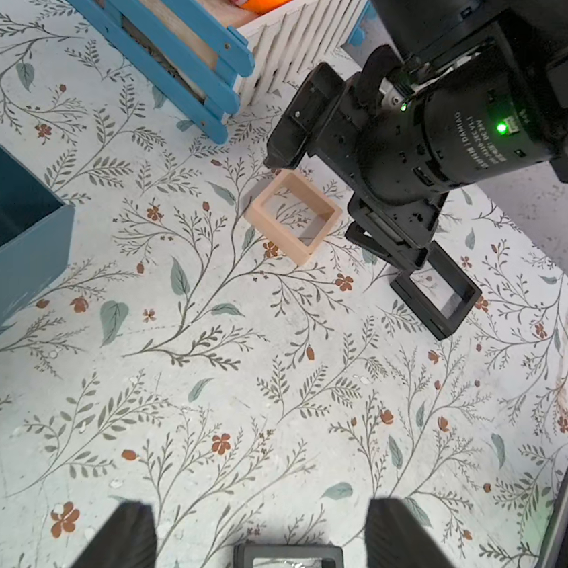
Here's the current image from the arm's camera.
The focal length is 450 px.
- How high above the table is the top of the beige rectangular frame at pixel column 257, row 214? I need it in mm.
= 16
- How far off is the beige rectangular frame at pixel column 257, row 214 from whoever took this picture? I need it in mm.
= 407
